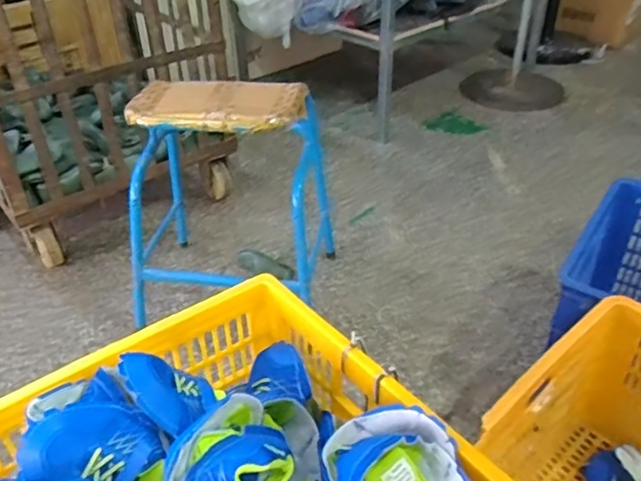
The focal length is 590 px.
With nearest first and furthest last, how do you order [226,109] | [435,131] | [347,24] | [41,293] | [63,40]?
[226,109], [63,40], [41,293], [347,24], [435,131]

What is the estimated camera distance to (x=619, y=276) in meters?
1.349

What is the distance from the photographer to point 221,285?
1336 millimetres

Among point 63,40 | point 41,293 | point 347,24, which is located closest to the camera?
point 63,40

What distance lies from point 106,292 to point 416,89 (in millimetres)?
1551

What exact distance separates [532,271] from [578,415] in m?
0.468

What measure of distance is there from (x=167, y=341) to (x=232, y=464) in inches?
11.25

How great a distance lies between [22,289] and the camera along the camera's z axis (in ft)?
4.804

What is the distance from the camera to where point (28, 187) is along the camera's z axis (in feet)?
4.488

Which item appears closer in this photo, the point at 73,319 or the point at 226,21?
the point at 73,319

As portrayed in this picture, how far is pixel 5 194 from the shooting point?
4.382ft

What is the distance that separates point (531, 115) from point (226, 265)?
1.431m

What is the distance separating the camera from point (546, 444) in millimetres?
1001

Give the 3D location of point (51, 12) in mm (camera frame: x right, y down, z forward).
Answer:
(-566, -479, 1244)

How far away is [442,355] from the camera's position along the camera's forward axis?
1264mm

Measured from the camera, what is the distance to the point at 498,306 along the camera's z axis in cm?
137.8

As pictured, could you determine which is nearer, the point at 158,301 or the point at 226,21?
the point at 158,301

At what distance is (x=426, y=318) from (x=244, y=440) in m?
0.856

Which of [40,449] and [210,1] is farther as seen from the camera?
[210,1]

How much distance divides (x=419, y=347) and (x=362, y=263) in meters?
0.325

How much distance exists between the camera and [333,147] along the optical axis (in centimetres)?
207.8

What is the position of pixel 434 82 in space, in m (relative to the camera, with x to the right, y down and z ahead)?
(0.451, -0.627, 2.345)

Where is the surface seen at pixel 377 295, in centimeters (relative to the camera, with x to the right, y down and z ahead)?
(13.9, 13.5, 145.1)
